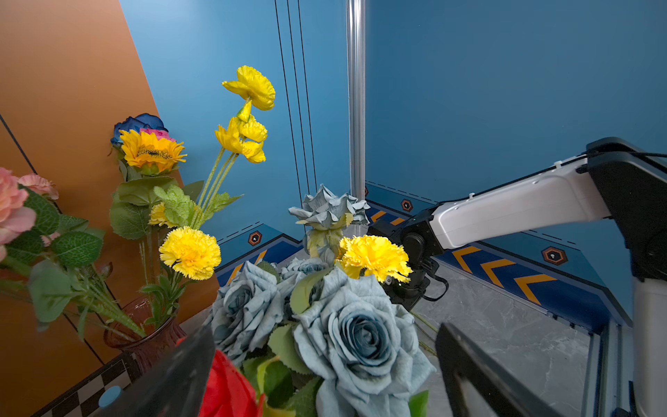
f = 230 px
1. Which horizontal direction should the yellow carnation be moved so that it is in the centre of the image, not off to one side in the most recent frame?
Right.
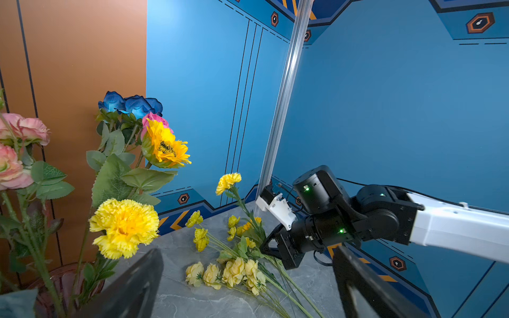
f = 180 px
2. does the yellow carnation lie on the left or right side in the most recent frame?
Left.
